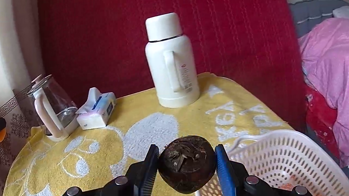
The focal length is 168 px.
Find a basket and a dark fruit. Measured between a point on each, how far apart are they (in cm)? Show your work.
Basket: pixel (282, 147), depth ≈ 20.7 cm
Dark fruit: pixel (187, 167), depth ≈ 10.4 cm
Offset in the image plane ≈ 14.0 cm
Depth offset = 20.7 - 10.4 = 10.3 cm
Straight-line distance = √(offset in the image plane² + depth offset²) = √(14.0² + 10.3²) = 17.4 cm
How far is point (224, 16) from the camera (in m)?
0.855
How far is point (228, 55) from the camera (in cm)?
91.4
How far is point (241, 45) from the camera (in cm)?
90.0
